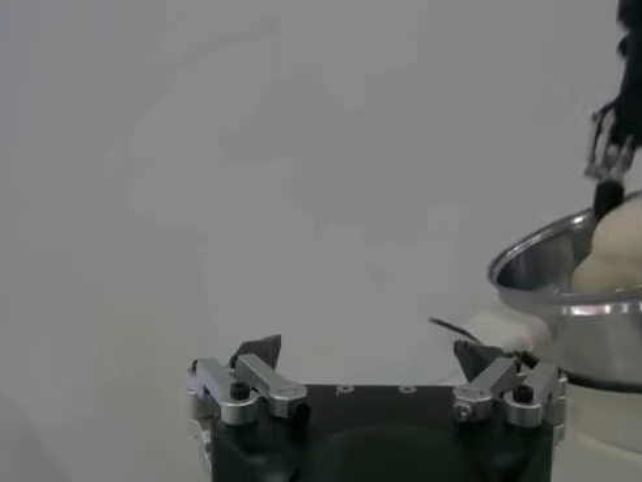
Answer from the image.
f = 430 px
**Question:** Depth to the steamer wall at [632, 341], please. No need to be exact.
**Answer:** approximately 28 centimeters

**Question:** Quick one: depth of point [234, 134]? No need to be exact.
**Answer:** approximately 69 centimeters

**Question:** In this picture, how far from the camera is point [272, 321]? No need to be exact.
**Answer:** approximately 71 centimeters

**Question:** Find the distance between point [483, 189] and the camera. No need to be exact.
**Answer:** approximately 70 centimeters

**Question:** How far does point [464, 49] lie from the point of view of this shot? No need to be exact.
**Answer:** approximately 68 centimeters

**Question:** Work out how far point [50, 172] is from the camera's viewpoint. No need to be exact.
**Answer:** approximately 70 centimeters

